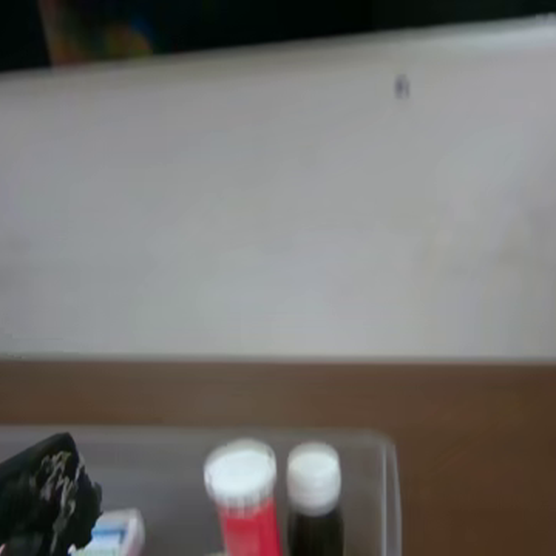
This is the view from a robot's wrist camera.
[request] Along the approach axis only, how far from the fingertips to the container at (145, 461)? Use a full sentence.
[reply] The approach depth from the fingertips to the container at (145, 461) is about 20.1 centimeters.
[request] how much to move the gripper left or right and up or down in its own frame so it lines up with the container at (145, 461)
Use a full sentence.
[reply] The in-plane displacement from the gripper axis to the container at (145, 461) amounts to 12.9 centimeters to the left and 20.1 centimeters down.
